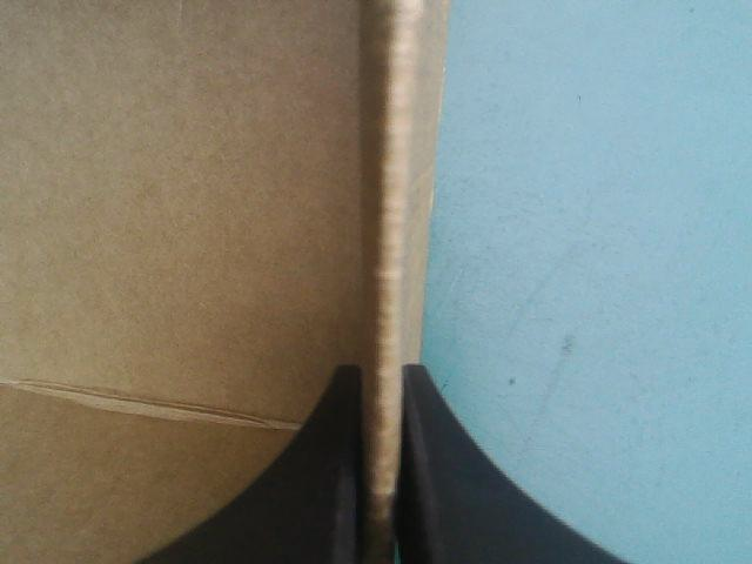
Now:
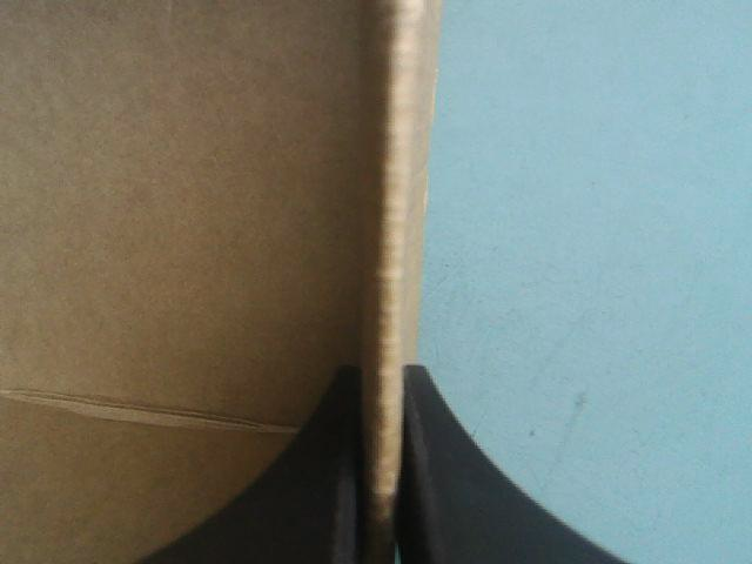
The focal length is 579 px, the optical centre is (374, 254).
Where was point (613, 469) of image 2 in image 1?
[608, 418]
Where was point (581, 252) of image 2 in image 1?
[567, 178]
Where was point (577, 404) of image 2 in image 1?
[564, 349]
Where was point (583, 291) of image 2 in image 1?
[570, 223]
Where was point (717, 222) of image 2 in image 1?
[734, 133]
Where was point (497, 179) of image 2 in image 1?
[469, 103]
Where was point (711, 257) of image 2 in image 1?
[727, 175]
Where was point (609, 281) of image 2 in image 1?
[601, 210]
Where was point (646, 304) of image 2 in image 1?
[647, 234]
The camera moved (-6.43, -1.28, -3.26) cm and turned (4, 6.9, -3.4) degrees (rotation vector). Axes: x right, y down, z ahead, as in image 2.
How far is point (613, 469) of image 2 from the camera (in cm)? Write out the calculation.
Same point in image 1: (608, 418)
Lens distortion: small
With the camera's turn undone = (608, 418) rotated by (-4, -6.9, 3.4) degrees = (524, 467)
Shift in x = 524 − 613 = -89 px
Pixels from centre = 524 − 374 = 150 px
Depth = (focal length × move right − pixels from centre × move ahead) ÷ shift = (579 × (-6.43) − 150 × (-3.26)) ÷ (-89) = (-3722.97 − (-489)) ÷ (-89) = -3233.97 ÷ (-89) = 36.3 cm
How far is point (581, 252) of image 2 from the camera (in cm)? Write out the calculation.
Same point in image 1: (567, 178)
Lens distortion: small
With the camera's turn undone = (567, 178) rotated by (-4, -6.9, 3.4) degrees = (494, 230)
Shift in x = 494 − 581 = -87 px
Pixels from centre = 494 − 374 = 120 px
Depth = (focal length × move right − pixels from centre × move ahead) ÷ shift = (579 × (-6.43) − 120 × (-3.26)) ÷ (-87) = (-3722.97 − (-391.2)) ÷ (-87) = -3331.77 ÷ (-87) = 38.3 cm
